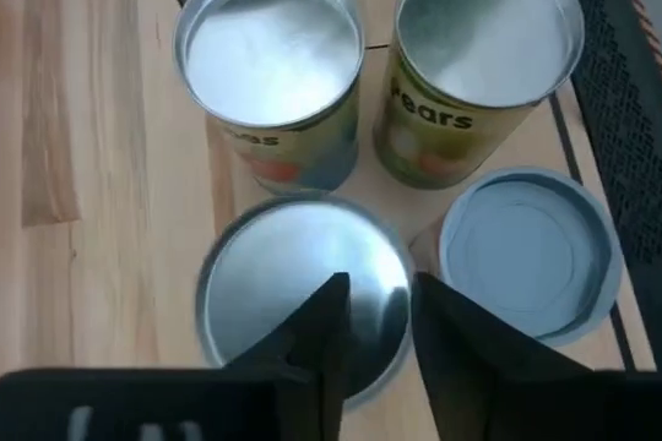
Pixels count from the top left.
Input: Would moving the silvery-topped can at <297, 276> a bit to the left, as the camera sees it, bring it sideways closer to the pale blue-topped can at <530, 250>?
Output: no
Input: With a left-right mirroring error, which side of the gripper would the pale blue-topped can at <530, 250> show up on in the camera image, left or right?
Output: left
